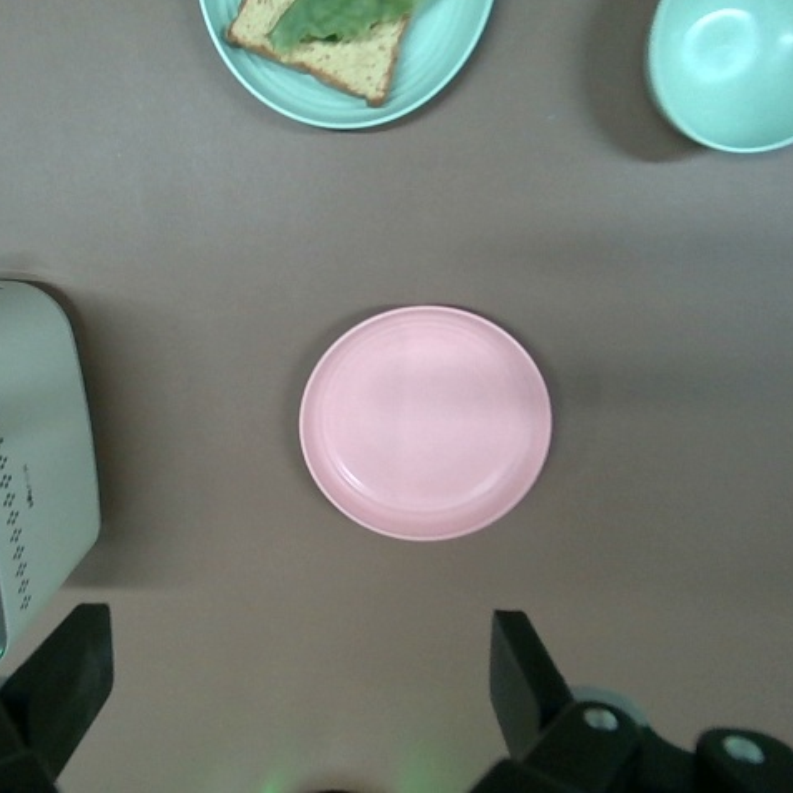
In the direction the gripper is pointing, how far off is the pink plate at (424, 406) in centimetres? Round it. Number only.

37

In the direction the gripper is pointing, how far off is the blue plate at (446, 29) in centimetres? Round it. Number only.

30

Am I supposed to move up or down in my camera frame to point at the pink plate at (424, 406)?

up

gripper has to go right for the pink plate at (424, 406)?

Yes.

